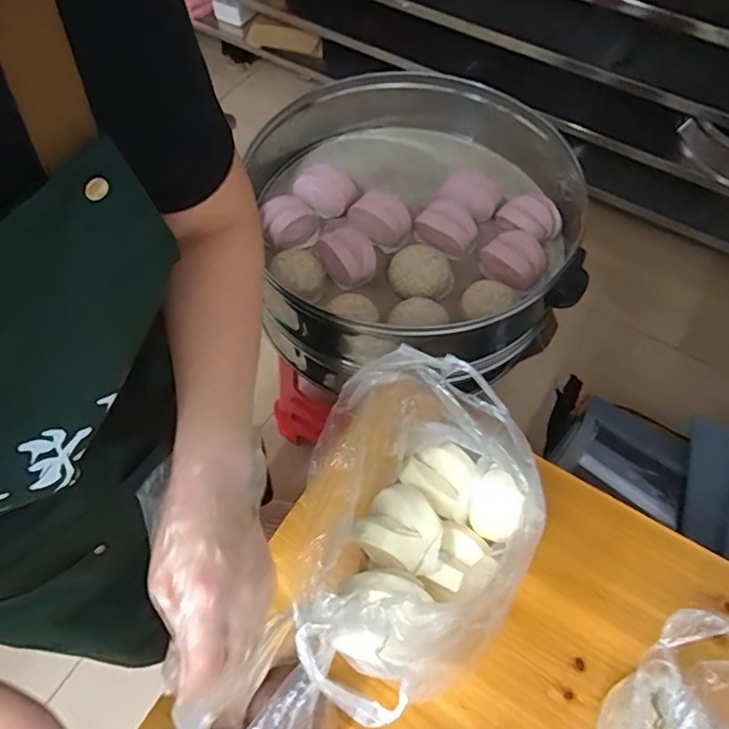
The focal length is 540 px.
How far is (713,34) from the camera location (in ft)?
4.136

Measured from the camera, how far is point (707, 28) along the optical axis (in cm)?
125.9

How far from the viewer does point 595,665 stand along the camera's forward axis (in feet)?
1.682

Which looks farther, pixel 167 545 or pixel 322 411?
pixel 322 411

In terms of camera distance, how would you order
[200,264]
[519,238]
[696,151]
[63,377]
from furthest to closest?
[696,151]
[519,238]
[200,264]
[63,377]

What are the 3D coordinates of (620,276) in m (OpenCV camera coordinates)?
(0.738, -0.254, 1.549)

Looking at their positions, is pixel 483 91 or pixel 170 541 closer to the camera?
pixel 170 541

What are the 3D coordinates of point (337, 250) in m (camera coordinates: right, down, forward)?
(-0.040, -0.168, 0.791)

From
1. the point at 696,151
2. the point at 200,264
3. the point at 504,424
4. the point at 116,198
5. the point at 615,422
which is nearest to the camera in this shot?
the point at 116,198

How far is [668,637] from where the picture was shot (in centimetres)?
40.6

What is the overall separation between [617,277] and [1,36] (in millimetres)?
1604

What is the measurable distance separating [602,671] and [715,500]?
0.651 metres

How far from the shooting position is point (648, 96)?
1.461 m

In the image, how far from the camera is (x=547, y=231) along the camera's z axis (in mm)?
837

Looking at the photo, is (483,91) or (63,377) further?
(483,91)

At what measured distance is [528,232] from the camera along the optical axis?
0.822 m

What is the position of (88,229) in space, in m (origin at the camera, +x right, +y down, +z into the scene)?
(-0.136, -0.067, 0.266)

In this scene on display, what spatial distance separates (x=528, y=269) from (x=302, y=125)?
0.453 meters

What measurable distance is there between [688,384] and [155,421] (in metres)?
1.487

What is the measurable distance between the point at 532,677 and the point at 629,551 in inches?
6.56

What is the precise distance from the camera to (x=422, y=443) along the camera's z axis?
0.543 metres

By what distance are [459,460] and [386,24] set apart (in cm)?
175.9

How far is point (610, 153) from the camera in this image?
1.650 m
